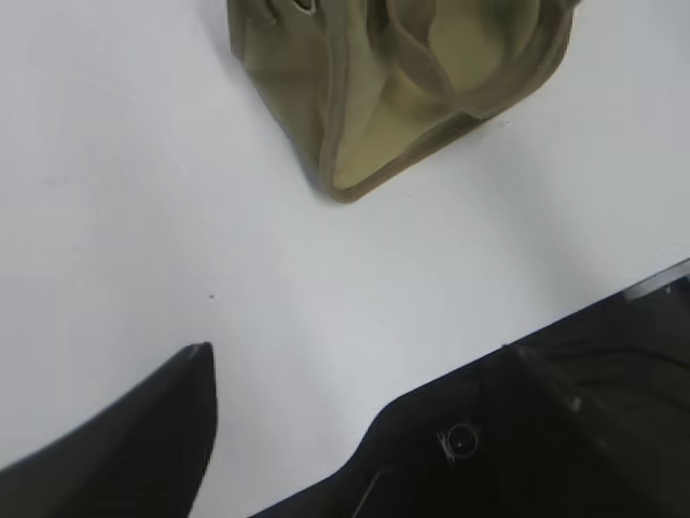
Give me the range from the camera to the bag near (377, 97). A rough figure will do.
Approx. 33 centimetres
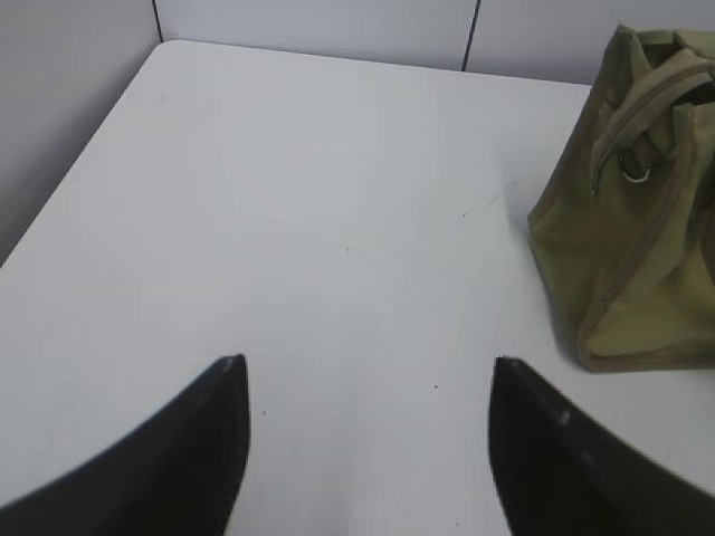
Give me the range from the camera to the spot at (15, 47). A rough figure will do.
Approx. 51 centimetres
